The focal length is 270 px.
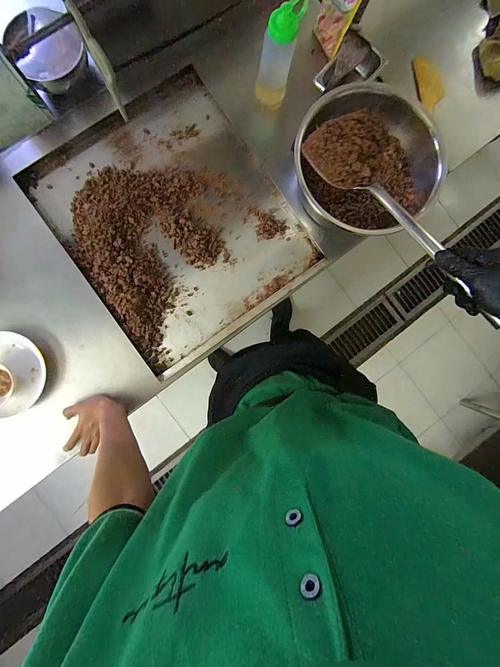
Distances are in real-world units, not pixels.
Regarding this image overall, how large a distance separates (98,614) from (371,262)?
5.683 feet

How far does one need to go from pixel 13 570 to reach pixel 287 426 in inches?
91.10

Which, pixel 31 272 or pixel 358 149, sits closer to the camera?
pixel 358 149

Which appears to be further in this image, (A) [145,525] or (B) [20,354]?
(B) [20,354]

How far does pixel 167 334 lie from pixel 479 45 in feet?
3.951

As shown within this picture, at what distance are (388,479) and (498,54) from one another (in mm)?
1154

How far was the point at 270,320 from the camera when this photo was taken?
1.517 metres

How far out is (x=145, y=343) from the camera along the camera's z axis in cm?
66.2

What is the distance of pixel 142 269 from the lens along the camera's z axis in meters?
0.645

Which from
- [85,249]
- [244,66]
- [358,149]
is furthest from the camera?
[244,66]

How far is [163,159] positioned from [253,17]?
0.543 m

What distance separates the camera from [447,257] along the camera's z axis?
1.237ft

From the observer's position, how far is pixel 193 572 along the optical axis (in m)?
0.224

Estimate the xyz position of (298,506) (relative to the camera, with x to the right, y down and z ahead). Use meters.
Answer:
(0.040, 0.139, 0.242)

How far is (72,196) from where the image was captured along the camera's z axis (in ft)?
2.063

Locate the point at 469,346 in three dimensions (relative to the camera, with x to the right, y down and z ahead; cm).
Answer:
(128.8, 5.3, 165.1)

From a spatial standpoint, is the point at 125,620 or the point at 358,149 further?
the point at 358,149

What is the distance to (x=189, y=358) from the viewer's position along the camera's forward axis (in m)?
0.667

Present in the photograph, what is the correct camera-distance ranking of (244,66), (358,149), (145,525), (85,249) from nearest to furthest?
(145,525) → (358,149) → (85,249) → (244,66)

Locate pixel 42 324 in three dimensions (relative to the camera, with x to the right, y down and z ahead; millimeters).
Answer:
(-506, -31, 645)

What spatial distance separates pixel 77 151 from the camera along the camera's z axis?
0.628m

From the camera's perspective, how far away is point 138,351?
25.85 inches

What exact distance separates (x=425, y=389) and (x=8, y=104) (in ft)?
7.254
